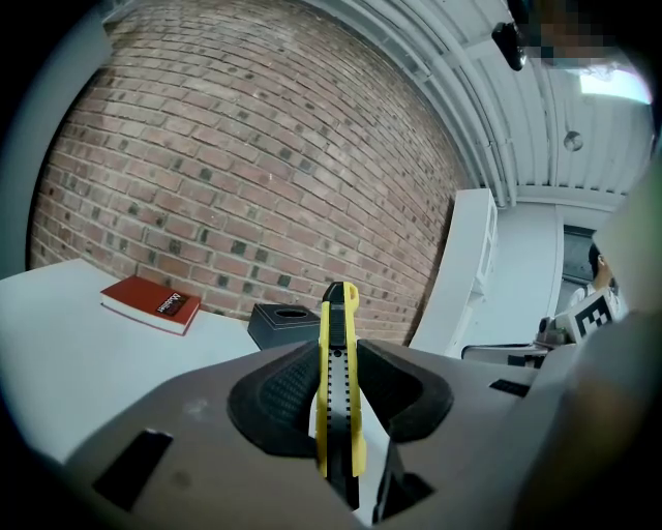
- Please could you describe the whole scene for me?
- A gripper with black fingers holds a yellow and black utility knife in front of a white tabletop. A red book and a black box sit on the table beside a brick wall. White furniture, a white ceiling and part of a person can be seen towards the right.
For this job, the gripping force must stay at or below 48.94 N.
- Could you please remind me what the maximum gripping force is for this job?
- The maximum gripping force for this job is 48.94 N.
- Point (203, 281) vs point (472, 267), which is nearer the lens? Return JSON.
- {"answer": "point (203, 281)"}
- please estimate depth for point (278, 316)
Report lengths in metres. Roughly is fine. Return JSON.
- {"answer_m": 0.40}
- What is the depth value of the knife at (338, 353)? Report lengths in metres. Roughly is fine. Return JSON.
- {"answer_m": 0.10}
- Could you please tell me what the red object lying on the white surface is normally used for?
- It is a book, which is normally used for reading.
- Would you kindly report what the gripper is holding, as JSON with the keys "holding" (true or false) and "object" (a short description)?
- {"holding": true, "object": "yellow and black utility knife"}
